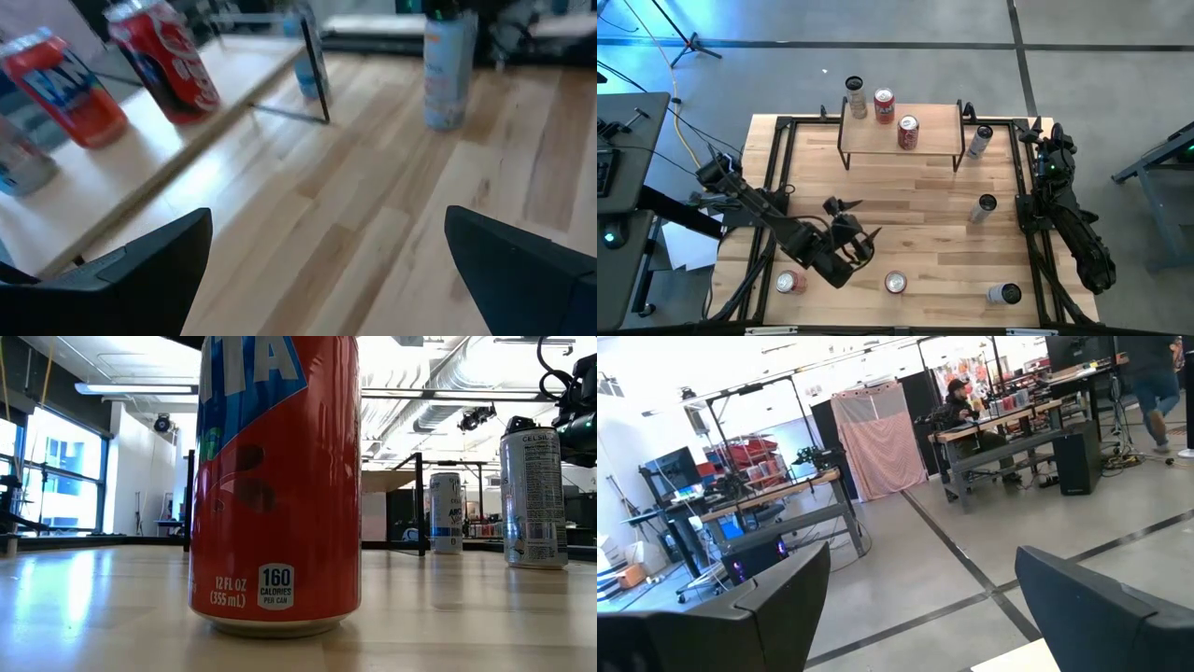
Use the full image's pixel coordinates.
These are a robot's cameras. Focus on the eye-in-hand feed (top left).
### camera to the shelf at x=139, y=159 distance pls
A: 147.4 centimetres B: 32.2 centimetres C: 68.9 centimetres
B

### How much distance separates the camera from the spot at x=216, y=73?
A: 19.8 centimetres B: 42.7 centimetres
B

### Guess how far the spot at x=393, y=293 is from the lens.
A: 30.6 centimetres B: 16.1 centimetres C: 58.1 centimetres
A

